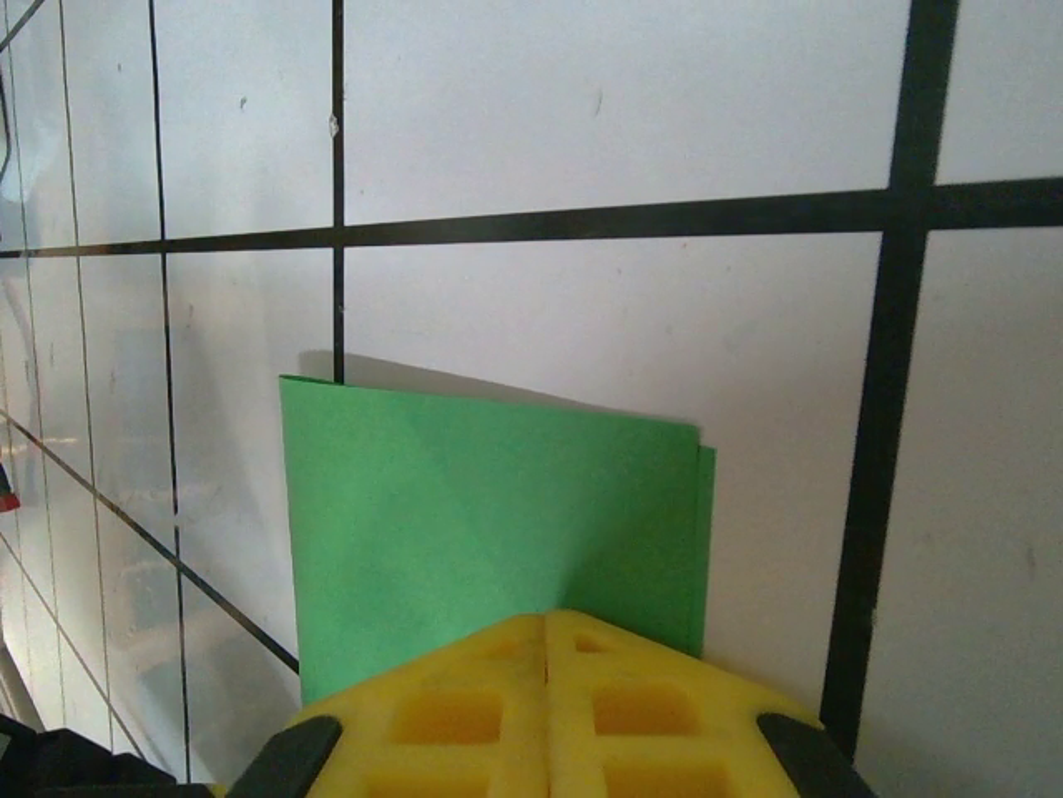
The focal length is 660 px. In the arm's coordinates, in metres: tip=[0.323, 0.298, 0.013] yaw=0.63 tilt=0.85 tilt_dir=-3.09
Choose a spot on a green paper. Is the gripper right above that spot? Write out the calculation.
Green paper: pixel (449, 514)
Where the gripper would land: (561, 640)
Gap right in the image ≈ -0.022 m
Gap up in the image ≈ 0.016 m
Image right, in the arm's axes = (cos(yaw), sin(yaw)) = (cos(0.63), sin(0.63)) = (0.808, 0.589)
Image up, in the arm's axes = (-sin(yaw), cos(yaw)) = (-0.589, 0.808)
Move = gap right × image right + gap up × image up = -0.022 × (0.808, 0.589) + 0.016 × (-0.589, 0.808) = (-0.027, 0.000) m
New position = tip + move = (0.323, 0.298) + (-0.027, 0.000) = (0.296, 0.298) m
Distance to move = √((-0.027)² + 0.000²) = 0.027 m
Lined up (within 0.02 m)? 0.027 ≥ 0.02, so no
